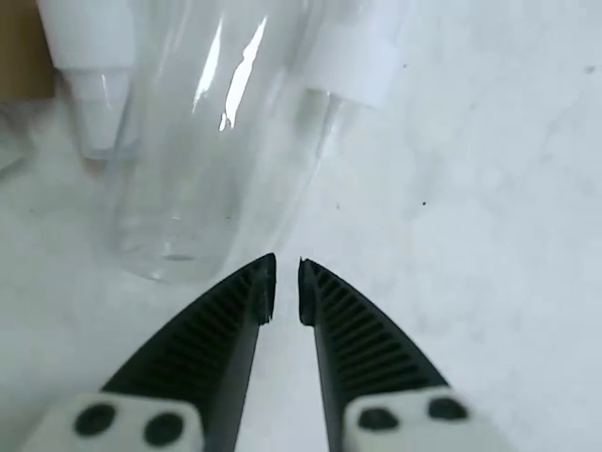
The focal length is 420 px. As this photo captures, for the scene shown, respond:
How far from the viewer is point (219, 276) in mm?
167

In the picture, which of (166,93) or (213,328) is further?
(166,93)

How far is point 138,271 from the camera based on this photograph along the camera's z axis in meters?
0.166

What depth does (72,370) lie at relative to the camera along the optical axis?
0.179 meters

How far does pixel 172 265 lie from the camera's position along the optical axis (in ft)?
0.543

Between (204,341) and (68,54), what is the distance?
95 mm

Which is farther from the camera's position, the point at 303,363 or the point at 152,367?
the point at 303,363

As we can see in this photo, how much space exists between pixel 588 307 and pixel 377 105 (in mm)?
117

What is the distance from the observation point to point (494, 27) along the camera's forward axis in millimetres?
142

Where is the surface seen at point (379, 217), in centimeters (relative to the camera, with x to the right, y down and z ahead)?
(2.6, -0.3, 16.1)

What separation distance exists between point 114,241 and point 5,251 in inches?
1.69

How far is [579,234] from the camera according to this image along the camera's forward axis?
162 millimetres

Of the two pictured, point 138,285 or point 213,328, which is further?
point 138,285

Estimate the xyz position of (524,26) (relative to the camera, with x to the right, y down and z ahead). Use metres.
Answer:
(0.071, -0.067, 0.142)

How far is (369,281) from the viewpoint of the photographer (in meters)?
0.168

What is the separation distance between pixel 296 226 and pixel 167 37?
0.259 ft

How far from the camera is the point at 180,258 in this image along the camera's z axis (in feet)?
0.541

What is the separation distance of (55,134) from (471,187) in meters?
0.152

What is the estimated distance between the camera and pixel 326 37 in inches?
5.23

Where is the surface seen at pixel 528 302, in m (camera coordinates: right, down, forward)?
(0.086, 0.030, 0.169)
